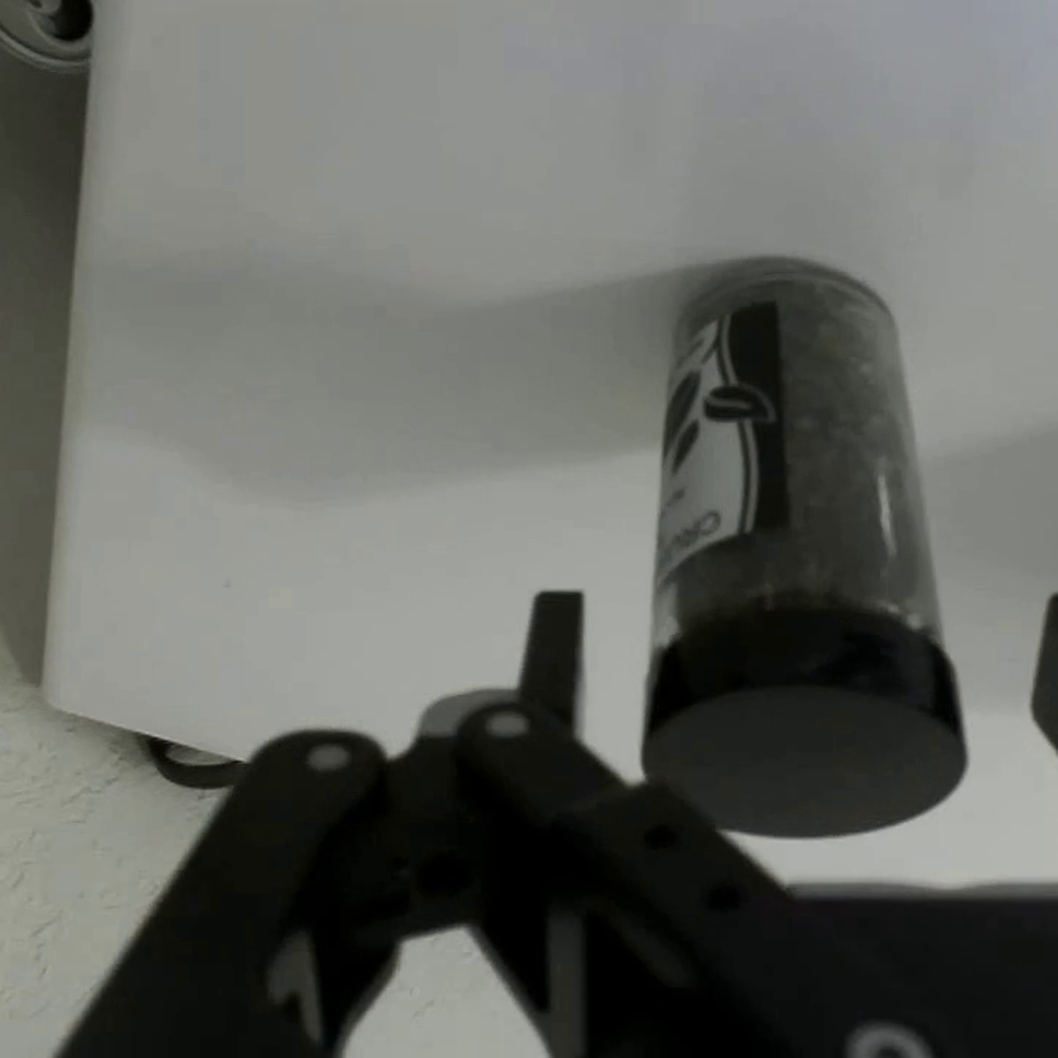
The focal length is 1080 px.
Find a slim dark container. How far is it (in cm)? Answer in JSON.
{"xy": [803, 553], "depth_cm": 14.8}
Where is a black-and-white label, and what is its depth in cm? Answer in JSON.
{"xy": [739, 443], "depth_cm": 16.4}
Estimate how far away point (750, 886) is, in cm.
8.8
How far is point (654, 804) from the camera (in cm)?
9.8
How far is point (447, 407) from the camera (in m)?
0.23
